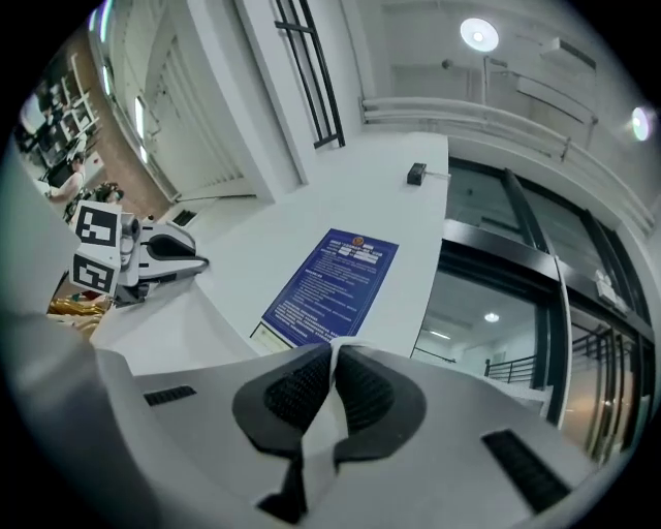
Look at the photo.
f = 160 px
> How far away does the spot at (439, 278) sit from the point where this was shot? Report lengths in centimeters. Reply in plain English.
Roughly 85.4 cm from the viewpoint.
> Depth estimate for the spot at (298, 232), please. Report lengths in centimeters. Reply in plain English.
The depth is 72.0 cm.
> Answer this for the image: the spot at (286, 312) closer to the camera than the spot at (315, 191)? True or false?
True.
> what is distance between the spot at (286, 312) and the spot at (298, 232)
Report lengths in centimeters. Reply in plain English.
It comes to 39.2 cm.
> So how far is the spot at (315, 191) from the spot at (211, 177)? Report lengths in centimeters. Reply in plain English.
Straight line: 205.3 cm.
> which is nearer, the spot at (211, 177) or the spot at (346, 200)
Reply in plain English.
The spot at (346, 200), I think.
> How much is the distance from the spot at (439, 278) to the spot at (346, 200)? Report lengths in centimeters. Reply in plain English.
roughly 72.1 cm
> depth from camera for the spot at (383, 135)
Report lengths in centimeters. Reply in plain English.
177.0 cm or so.
